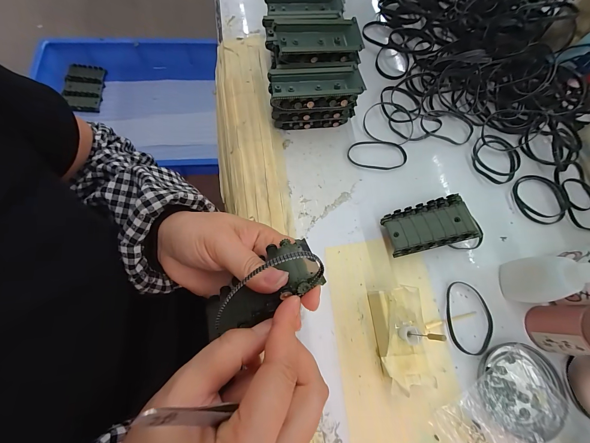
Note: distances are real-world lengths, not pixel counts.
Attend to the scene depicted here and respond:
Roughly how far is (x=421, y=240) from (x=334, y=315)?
11.6 centimetres

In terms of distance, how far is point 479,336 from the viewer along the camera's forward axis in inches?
10.53

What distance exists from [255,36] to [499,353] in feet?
1.600

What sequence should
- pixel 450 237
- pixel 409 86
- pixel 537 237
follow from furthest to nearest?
1. pixel 409 86
2. pixel 537 237
3. pixel 450 237

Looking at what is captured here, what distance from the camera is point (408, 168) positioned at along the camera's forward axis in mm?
326

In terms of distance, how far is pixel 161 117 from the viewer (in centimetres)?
67.0

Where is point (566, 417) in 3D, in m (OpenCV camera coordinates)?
(0.246, 0.177, 0.240)

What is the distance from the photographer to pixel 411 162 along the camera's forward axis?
329 mm

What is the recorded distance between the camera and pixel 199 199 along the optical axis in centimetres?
22.8

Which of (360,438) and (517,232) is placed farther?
(517,232)

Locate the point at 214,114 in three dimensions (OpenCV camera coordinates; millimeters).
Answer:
(-203, -269, 664)

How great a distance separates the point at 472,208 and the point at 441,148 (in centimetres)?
8.4

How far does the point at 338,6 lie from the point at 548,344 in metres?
0.442

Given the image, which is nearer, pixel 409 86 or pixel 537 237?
pixel 537 237

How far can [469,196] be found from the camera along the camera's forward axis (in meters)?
0.323

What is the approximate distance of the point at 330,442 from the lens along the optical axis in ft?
0.754

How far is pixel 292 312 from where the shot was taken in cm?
15.4

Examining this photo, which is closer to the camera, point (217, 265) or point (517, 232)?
point (217, 265)

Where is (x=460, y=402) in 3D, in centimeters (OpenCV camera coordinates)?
(15.0, 16.3, 23.8)

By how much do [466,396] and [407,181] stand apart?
0.734ft

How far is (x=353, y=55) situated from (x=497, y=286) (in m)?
0.305

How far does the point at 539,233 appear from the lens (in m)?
0.312

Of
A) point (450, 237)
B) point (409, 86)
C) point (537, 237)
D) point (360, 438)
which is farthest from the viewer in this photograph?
point (409, 86)
